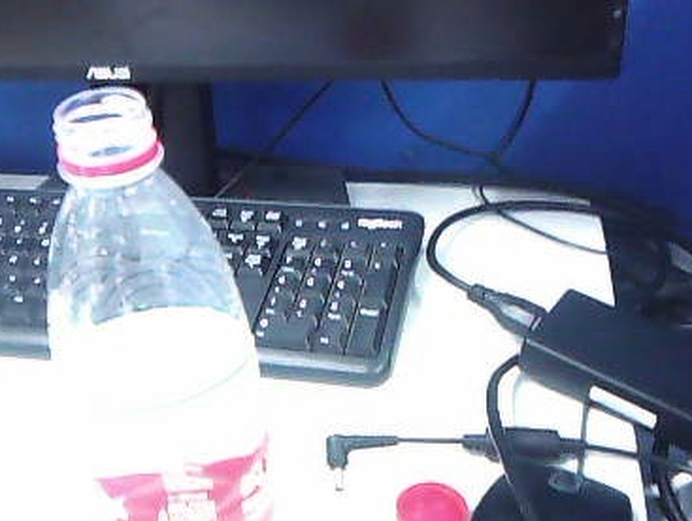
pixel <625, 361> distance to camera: 459 millimeters
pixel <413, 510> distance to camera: 401 millimeters
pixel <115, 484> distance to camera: 317 millimeters
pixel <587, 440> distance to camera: 443 millimeters
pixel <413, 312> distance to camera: 544 millimeters
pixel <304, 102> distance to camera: 689 millimeters
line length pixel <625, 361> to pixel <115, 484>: 272 millimeters
